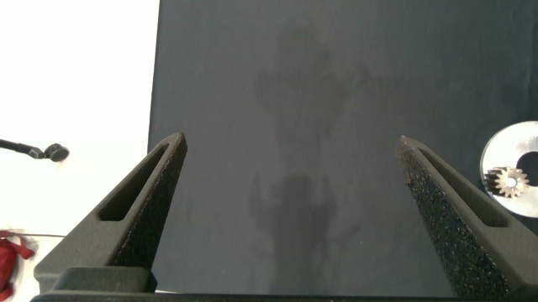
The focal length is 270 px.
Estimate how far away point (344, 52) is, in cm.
44.8
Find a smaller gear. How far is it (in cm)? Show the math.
Pixel: (507, 180)
Edge pixels: (506, 167), (506, 196)
Apparent span = 196 − 167 = 29 px
Actual span ≈ 4.2 cm
Depth = focal length × actual span ÷ apparent span = 270 × 4.2 ÷ 29 = 39.1 cm
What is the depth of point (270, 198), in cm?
44.3
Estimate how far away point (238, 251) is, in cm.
44.1
